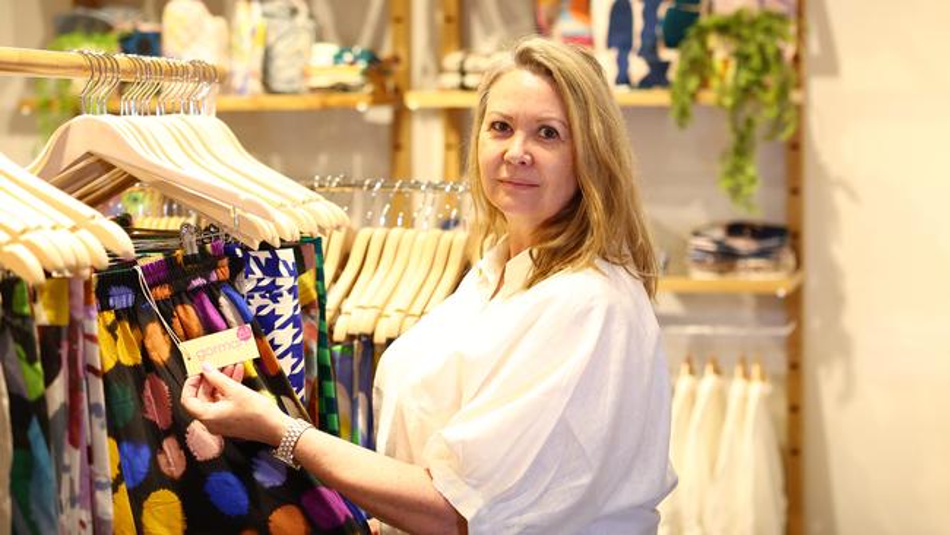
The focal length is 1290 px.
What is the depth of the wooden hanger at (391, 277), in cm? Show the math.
Edges: (416, 230), (357, 333)
True size ≈ 23.9 cm
Size in the image = sqrt((416 - 357)^2 + (333 - 230)^2) = 119 px
Distance = focal length * true size / size in the image = 1290 * 23.9 / 119 = 259.1 cm
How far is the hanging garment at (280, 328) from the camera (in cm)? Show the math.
Edges: (285, 248), (301, 401)
True size ≈ 22.9 cm
Size in the image = sqrt((301 - 285)^2 + (401 - 248)^2) = 154 px
Distance = focal length * true size / size in the image = 1290 * 22.9 / 154 = 191.8 cm
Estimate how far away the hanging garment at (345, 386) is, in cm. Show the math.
Edges: (345, 342), (345, 439)
True size ≈ 18.4 cm
Size in the image = 439 - 342 = 97 px
Distance = focal length * true size / size in the image = 1290 * 18.4 / 97 = 244.7 cm
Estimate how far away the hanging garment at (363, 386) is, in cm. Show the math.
Edges: (365, 336), (361, 445)
True size ≈ 20.7 cm
Size in the image = sqrt((365 - 361)^2 + (445 - 336)^2) = 109 px
Distance = focal length * true size / size in the image = 1290 * 20.7 / 109 = 245.0 cm
